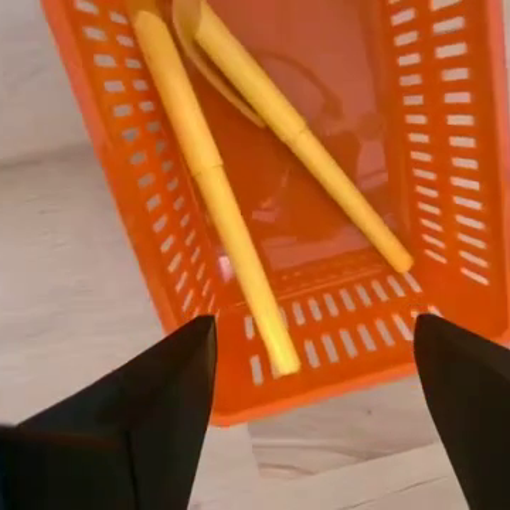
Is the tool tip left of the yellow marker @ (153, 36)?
No
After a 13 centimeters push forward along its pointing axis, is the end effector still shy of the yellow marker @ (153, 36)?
No
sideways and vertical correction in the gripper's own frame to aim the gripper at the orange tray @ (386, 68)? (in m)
Right: 0.031 meters and up: 0.065 meters
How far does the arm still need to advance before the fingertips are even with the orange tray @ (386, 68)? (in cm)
9.6 centimeters
